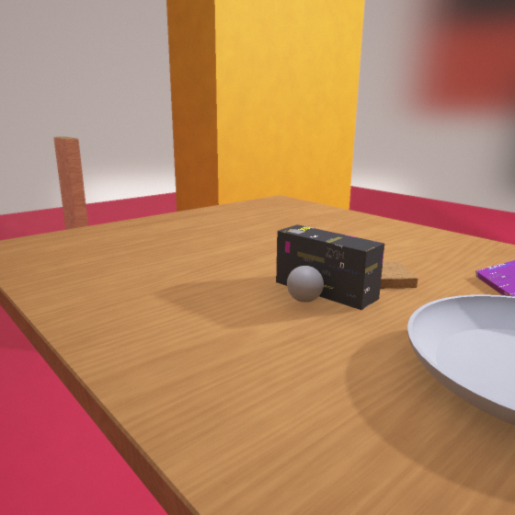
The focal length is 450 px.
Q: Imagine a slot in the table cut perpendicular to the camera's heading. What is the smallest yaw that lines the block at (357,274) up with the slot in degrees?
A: 41 degrees
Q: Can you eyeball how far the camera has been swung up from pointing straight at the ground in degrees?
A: 71 degrees
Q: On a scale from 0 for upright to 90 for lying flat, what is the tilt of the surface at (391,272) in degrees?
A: 90 degrees
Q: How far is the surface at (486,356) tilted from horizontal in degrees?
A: 0 degrees
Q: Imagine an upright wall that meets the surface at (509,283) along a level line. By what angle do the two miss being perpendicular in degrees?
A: 16 degrees
